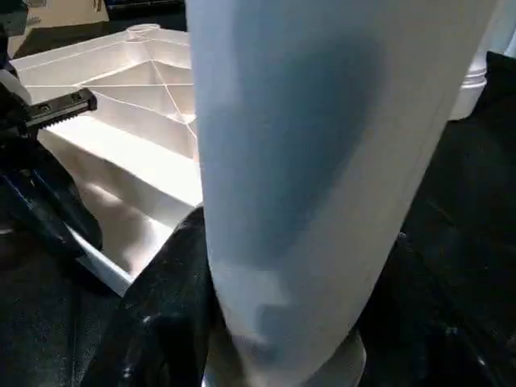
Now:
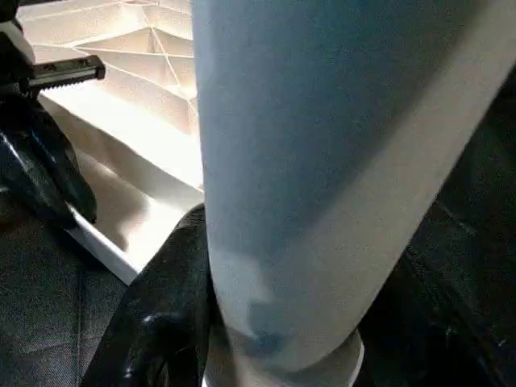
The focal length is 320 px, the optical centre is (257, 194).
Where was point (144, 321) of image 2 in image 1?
on the gripper
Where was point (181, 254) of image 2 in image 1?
on the gripper
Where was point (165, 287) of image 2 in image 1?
on the gripper
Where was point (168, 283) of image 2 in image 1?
on the gripper
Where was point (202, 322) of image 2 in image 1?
on the gripper
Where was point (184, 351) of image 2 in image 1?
on the gripper
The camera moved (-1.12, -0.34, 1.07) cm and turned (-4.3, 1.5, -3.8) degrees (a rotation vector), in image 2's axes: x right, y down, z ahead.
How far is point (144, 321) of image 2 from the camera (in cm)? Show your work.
In image 1: it moves with the camera, so can't triangulate
Depth by eye: about 5.5 cm
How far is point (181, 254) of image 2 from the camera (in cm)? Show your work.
In image 1: it moves with the camera, so can't triangulate
Depth by eye: about 7.0 cm
